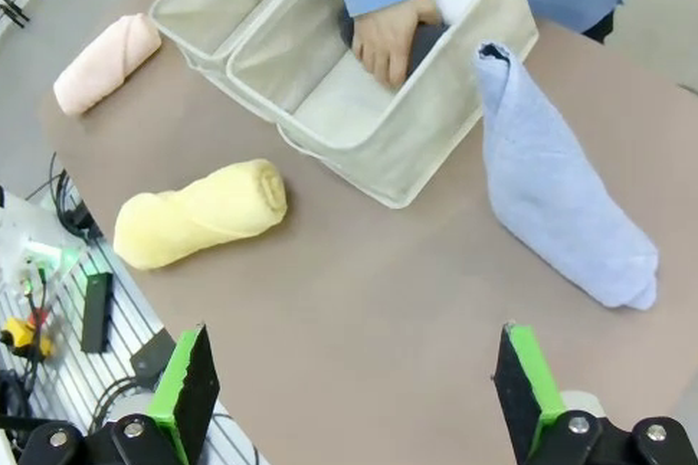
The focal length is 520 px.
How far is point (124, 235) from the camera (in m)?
0.615
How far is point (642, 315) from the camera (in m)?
0.422
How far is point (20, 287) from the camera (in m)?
0.911
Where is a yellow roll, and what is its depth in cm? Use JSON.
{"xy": [236, 203], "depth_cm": 56.5}
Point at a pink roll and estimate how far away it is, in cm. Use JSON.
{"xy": [131, 41], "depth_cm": 81.5}
